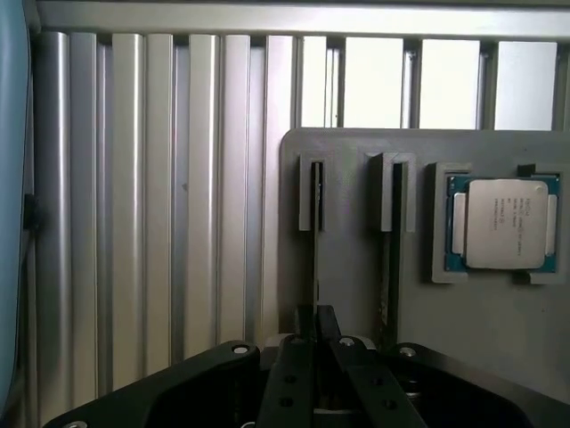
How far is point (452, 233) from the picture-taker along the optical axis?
16.4 centimetres

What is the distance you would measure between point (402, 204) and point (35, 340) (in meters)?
0.201

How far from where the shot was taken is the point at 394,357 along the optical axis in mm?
100

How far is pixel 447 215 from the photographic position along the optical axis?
16.5cm

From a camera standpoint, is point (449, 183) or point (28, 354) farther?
point (28, 354)

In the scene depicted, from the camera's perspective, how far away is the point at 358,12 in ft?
0.594

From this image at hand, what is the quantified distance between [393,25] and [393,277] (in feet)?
0.424

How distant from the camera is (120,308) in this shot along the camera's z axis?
18.6cm

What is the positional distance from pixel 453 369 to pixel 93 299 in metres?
0.175

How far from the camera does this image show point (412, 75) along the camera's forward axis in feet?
0.604

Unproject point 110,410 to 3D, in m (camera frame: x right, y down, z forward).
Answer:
(-0.037, 0.041, 0.074)

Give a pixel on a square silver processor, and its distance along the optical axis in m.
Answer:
[503, 223], 0.161 m

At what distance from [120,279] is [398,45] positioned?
0.627 feet

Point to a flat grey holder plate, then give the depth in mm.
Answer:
(347, 267), 177 mm

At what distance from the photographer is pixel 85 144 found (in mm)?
185

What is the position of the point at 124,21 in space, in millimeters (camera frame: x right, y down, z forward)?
(-83, -102, 181)

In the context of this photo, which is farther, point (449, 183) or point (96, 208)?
point (96, 208)

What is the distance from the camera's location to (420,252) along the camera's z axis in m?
0.176
